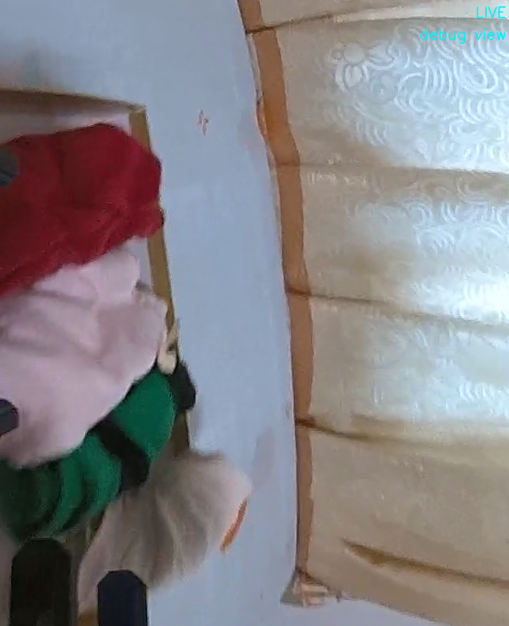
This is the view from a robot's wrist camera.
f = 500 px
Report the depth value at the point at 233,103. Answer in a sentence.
The point at 233,103 sits about 18.2 inches away.
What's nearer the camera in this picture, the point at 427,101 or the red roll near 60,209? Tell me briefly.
Looks like the red roll near 60,209.
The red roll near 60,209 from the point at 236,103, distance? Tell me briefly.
Around 13.2 inches.
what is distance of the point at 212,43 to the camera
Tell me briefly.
Estimated at 16.6 inches.
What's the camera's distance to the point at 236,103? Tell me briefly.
18.5 inches from the camera.
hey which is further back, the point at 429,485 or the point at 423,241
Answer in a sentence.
That's the point at 429,485.
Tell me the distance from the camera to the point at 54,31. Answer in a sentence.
The camera is 9.2 inches from the point at 54,31.
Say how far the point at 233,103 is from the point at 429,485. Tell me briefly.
~20.4 inches
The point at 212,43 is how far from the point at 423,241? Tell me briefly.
Roughly 11.7 inches.
